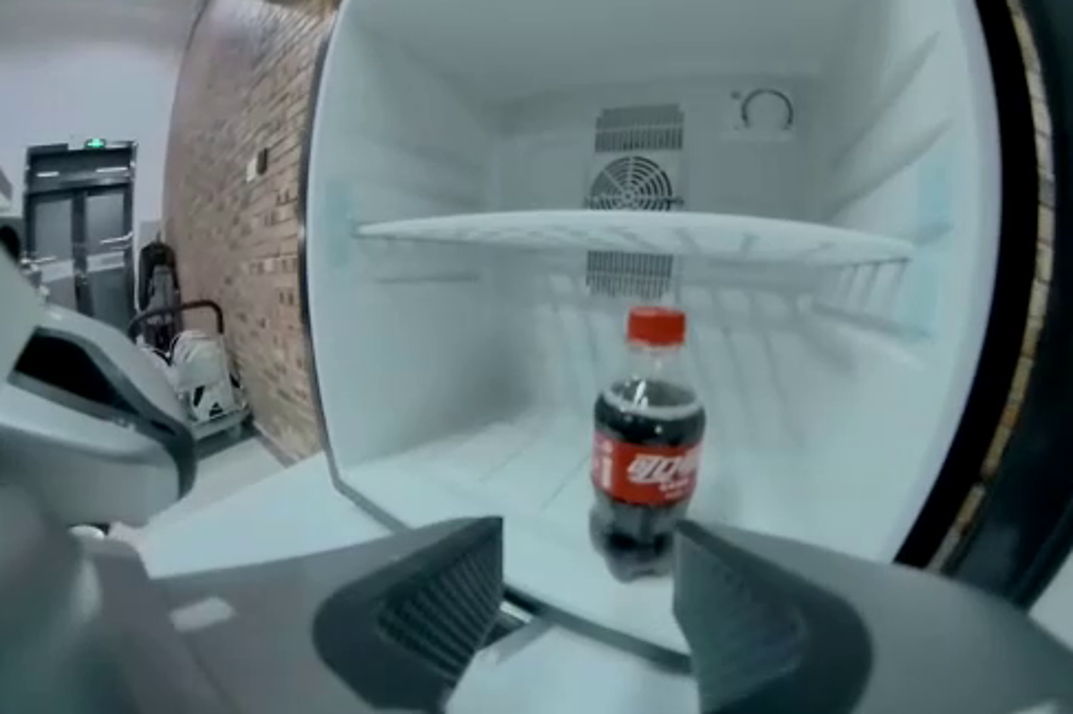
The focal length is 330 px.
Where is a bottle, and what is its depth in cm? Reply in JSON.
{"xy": [651, 422], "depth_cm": 15.4}
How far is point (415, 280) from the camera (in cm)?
29.6
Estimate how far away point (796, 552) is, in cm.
6.4
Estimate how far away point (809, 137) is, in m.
0.22
